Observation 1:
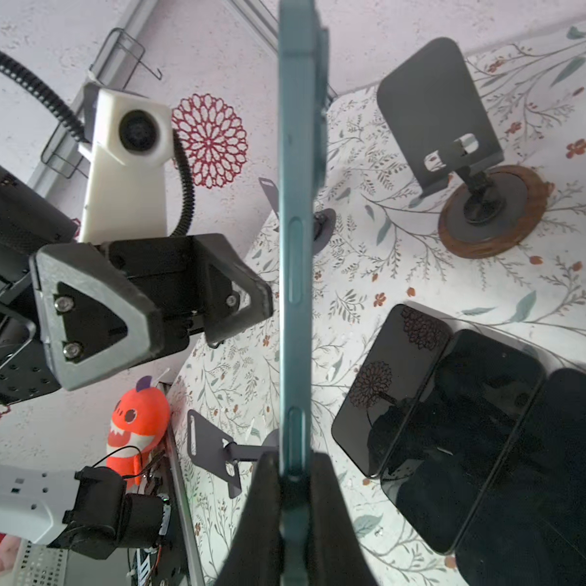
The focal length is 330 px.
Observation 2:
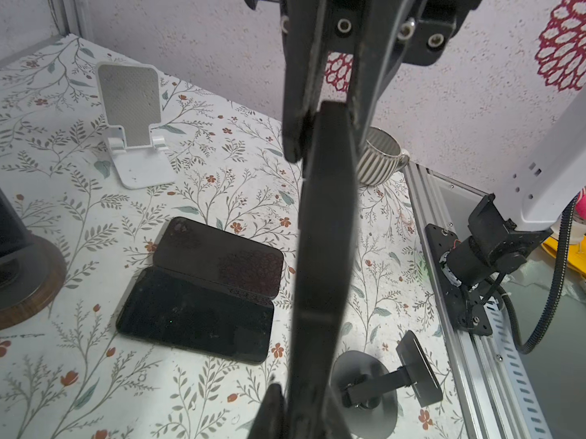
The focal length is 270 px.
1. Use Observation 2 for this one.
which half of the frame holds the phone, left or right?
left
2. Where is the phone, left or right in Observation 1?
right
